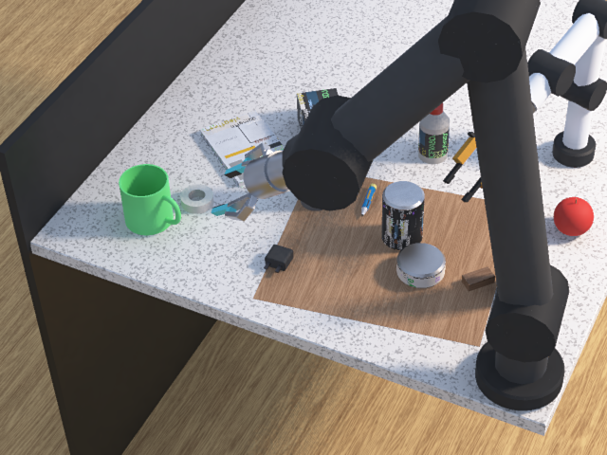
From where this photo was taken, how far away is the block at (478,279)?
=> Estimated at 7.6 ft.
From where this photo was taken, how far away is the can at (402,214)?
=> Estimated at 7.7 ft.
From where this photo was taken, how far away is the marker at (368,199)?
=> Estimated at 8.1 ft.
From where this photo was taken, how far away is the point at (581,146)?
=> Estimated at 8.3 ft.
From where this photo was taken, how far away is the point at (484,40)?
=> Estimated at 5.5 ft.
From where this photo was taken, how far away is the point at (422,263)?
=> Estimated at 7.6 ft.
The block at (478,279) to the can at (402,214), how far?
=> Estimated: 0.6 ft.
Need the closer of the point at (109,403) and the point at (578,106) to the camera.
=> The nearer one is the point at (578,106).
